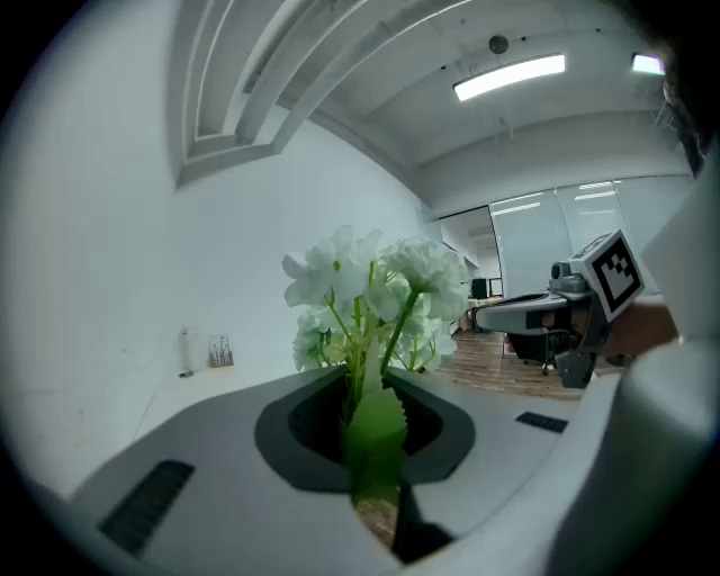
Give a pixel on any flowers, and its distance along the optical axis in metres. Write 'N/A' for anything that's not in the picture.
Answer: (377, 294), 0.11 m
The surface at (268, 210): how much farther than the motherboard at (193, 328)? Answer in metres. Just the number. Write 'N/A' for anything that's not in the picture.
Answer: N/A
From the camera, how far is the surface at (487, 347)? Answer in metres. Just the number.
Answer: 2.29
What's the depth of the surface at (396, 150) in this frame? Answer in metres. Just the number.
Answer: 2.17
